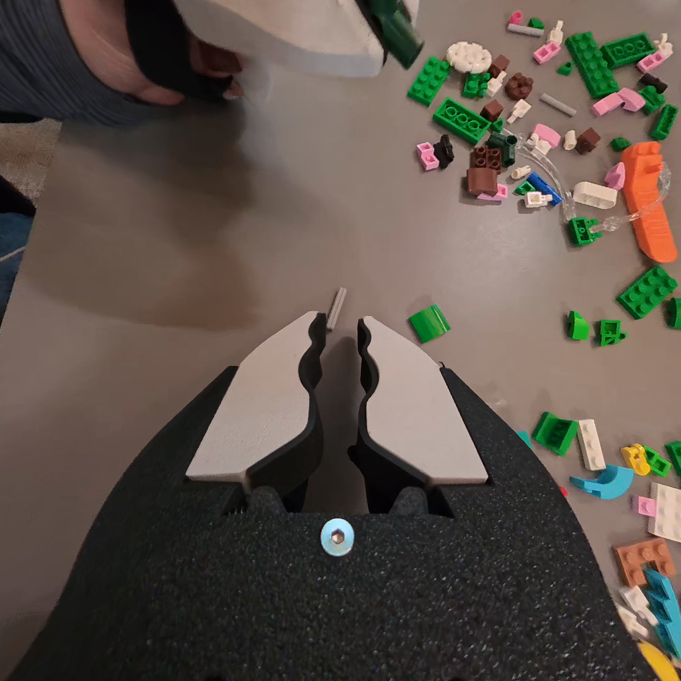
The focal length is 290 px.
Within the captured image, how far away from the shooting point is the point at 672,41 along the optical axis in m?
0.196

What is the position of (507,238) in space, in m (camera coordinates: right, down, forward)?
(0.098, -0.060, 0.167)

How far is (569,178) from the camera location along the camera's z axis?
0.175 m

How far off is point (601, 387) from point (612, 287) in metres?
0.058

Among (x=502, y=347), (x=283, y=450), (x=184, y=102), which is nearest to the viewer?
(x=283, y=450)

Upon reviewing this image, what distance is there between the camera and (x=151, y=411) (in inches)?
5.66

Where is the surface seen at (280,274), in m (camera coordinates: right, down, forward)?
(-0.033, -0.037, 0.159)

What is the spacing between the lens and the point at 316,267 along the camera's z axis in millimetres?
160

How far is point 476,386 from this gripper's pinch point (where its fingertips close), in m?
0.080

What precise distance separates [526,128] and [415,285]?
0.129 m

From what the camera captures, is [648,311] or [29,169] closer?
[648,311]

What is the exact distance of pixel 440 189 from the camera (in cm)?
17.1

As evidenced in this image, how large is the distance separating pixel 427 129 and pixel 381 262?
0.309 feet

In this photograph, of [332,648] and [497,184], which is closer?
[332,648]

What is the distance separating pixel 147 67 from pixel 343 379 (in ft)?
0.473

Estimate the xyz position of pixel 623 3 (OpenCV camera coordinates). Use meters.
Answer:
(0.198, -0.236, 0.201)

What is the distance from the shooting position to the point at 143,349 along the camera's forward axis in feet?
0.489

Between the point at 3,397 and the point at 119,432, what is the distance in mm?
61

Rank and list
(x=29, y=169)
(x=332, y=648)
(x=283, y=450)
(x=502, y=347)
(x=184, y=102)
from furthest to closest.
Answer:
(x=29, y=169), (x=184, y=102), (x=502, y=347), (x=283, y=450), (x=332, y=648)

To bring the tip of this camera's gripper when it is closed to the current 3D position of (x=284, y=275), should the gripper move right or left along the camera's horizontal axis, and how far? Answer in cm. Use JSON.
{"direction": "left", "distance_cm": 3.1}

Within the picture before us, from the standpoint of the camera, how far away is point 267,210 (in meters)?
0.165

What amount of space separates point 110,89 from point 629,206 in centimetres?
28.9

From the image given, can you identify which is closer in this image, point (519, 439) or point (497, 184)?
point (519, 439)

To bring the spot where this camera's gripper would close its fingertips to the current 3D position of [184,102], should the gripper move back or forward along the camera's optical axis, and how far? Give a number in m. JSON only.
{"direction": "forward", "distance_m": 0.033}

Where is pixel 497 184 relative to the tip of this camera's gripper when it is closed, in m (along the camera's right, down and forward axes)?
(0.092, -0.082, 0.025)

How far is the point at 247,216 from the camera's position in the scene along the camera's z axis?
164mm

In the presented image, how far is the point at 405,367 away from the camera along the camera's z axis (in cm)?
9.4
